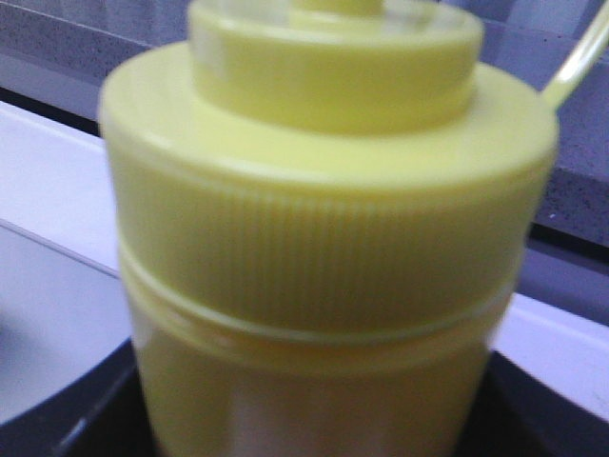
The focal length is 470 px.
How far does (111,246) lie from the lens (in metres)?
0.304

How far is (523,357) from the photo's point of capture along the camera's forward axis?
0.899 ft

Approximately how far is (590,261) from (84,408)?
323 millimetres

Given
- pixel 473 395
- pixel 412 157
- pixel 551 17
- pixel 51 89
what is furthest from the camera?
pixel 551 17

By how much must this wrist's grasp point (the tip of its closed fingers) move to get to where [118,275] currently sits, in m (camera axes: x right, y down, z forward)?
(-0.092, -0.004, 0.112)

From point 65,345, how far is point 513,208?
0.185 m

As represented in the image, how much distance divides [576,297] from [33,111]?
19.50 inches

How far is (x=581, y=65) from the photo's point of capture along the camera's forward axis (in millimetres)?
122

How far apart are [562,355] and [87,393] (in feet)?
0.942

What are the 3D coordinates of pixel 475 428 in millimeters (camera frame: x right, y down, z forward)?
(25, 31, 69)

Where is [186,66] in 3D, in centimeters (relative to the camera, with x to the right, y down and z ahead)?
(-1.9, -2.5, 7.7)

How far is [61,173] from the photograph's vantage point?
0.368 m

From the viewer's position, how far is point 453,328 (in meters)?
0.064

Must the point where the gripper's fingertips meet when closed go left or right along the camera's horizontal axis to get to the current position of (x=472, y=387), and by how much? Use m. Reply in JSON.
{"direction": "right", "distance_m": 0.024}

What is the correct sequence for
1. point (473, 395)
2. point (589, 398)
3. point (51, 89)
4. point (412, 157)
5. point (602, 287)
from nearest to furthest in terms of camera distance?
point (412, 157)
point (473, 395)
point (589, 398)
point (602, 287)
point (51, 89)

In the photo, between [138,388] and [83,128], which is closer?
[138,388]

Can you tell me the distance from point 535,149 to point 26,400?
18.3 centimetres

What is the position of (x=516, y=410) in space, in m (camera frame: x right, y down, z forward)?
(0.030, 0.027, 0.067)

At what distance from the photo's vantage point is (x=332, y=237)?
0.157 ft

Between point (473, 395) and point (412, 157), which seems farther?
point (473, 395)

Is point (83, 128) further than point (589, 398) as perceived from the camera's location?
Yes

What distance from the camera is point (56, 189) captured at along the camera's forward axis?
1.146ft

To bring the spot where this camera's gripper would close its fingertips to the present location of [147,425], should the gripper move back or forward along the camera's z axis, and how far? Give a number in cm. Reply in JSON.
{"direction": "back", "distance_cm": 4.6}

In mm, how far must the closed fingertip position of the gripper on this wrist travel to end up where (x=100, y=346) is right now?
117

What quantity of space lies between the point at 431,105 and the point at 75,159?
1.274 ft

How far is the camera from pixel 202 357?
6.1 cm

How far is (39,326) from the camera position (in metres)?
0.198
